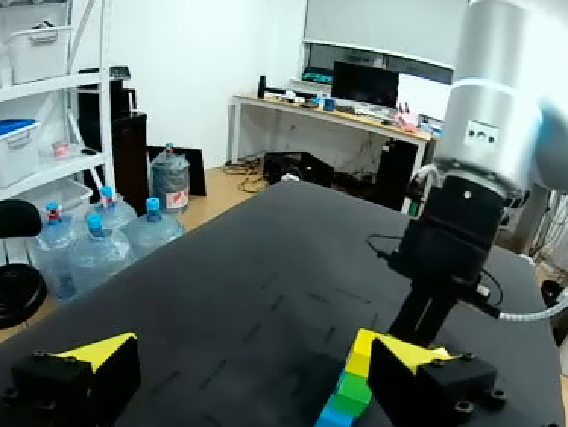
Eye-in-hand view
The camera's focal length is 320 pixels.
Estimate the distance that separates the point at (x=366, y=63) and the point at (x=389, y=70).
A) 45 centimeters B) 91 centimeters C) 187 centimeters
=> A)
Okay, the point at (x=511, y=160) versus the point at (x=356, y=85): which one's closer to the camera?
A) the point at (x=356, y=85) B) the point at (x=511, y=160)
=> B)
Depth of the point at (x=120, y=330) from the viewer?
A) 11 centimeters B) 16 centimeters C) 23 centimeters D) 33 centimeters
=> D)
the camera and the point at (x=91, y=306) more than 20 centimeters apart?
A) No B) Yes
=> B)
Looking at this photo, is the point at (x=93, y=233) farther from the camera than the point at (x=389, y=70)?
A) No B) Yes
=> A)
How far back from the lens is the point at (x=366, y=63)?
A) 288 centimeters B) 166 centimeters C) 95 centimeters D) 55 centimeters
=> A)
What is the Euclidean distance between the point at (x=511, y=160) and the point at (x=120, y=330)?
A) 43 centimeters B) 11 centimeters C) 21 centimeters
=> A)
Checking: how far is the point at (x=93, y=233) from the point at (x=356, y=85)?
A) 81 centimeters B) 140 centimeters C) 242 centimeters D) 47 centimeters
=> C)
